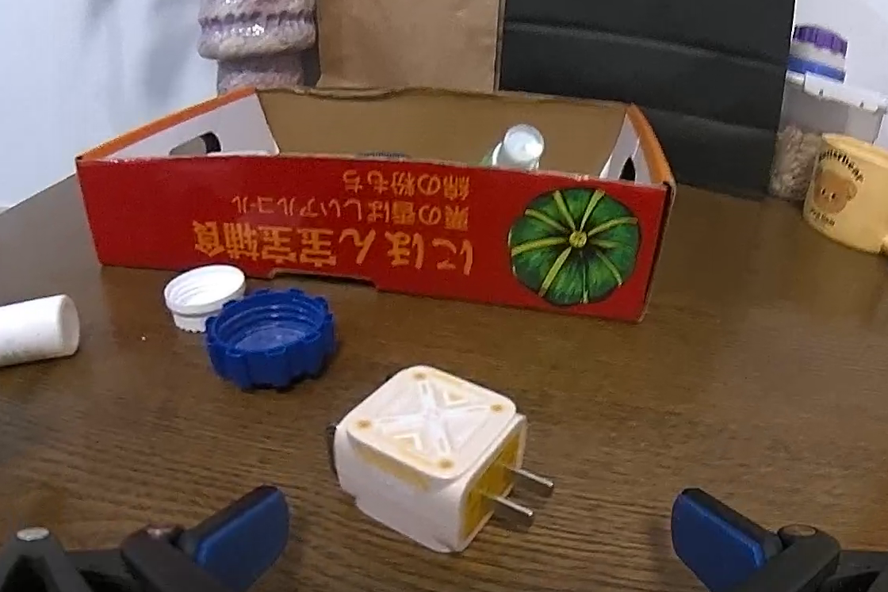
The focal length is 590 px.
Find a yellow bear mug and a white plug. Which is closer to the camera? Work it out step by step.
Yellow bear mug: at (866, 194), depth ≈ 37.8 cm
White plug: at (430, 455), depth ≈ 15.1 cm
Compare the depths: 15.1 < 37.8
Closer to the camera: white plug
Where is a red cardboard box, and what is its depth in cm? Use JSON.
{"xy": [346, 183], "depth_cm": 25.4}
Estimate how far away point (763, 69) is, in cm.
41.8
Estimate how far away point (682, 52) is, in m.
0.43
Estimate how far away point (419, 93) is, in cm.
43.7
